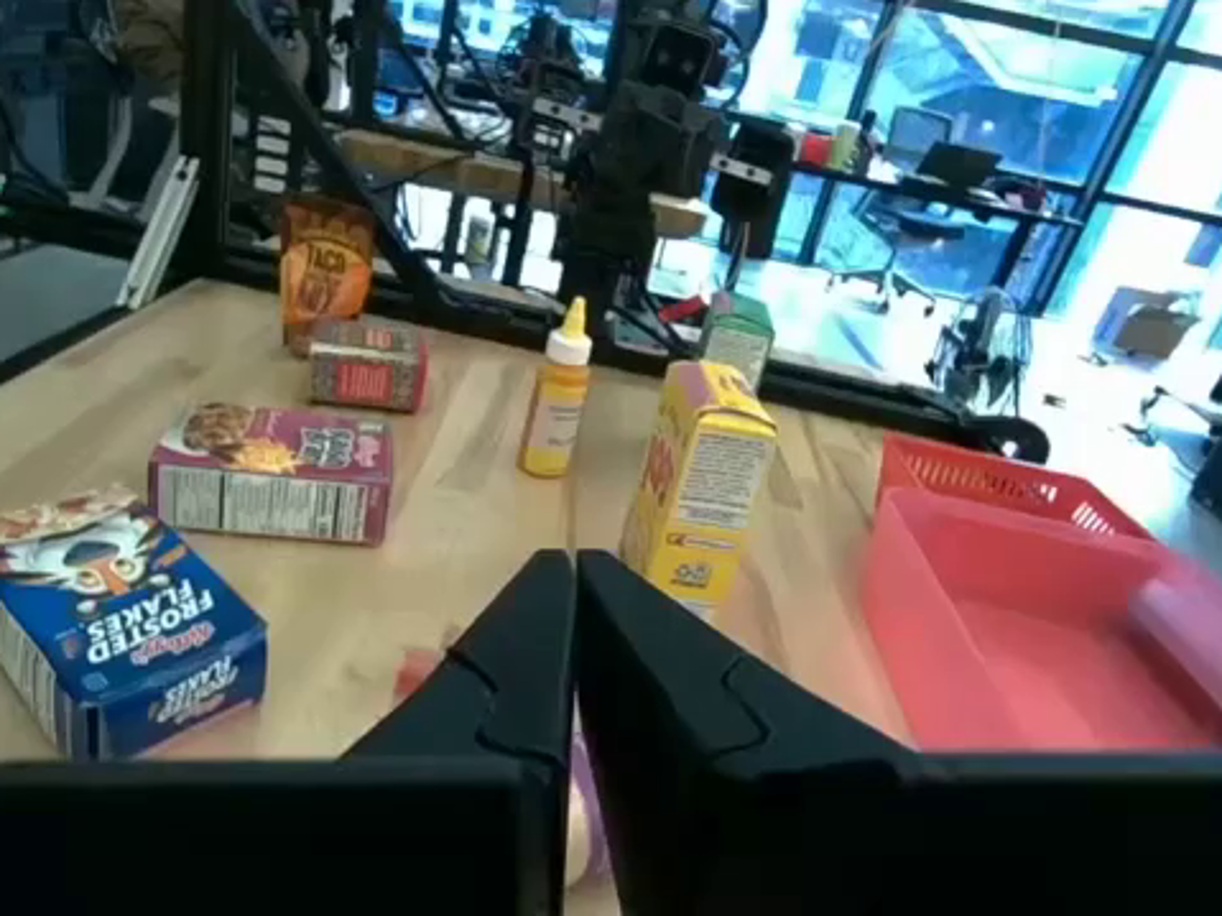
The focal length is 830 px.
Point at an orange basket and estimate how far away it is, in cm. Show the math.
Location: (978, 478)
Edge pixels: (882, 470), (1107, 497)
Size in the image = sqrt((1107 - 882)**2 + (497 - 470)**2) = 227 px
Actual size ~ 15.7 cm
Depth = focal length * actual size / size in the image = 830 * 15.7 / 227 = 57.4 cm
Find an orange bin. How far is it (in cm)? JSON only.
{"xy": [1067, 644], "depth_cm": 48.6}
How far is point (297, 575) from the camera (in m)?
0.415
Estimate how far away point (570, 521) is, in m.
0.513
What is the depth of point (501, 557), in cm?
46.2
